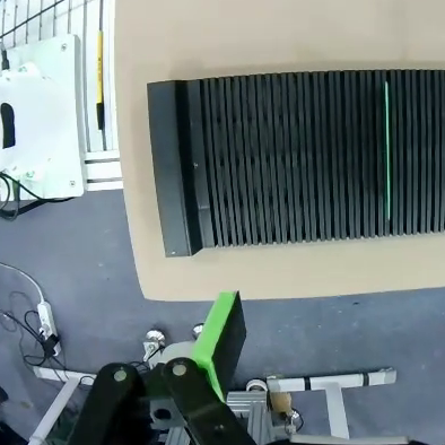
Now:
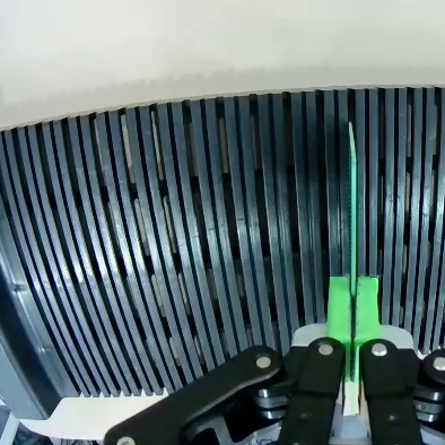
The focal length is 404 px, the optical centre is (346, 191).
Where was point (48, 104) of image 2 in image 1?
[225, 67]
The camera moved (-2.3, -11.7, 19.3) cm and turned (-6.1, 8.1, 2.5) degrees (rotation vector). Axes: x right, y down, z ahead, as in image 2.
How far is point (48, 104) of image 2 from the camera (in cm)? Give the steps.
In image 1: (225, 67)
Lens distortion: too large to triangulate
Estimated depth ≈ 17.3 cm
